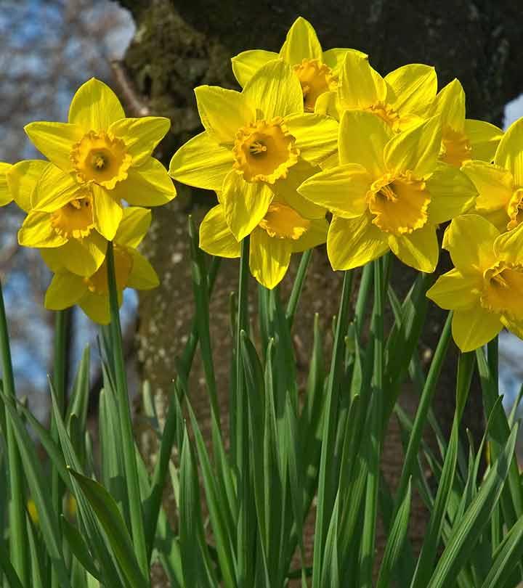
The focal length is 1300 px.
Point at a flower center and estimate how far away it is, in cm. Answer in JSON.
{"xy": [264, 151], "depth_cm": 74.3}
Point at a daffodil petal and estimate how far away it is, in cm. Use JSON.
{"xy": [339, 189], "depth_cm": 71.9}
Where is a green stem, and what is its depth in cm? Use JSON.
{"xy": [241, 423], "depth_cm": 78.7}
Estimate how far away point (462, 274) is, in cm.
74.5
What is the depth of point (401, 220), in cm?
72.7
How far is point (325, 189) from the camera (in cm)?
71.6
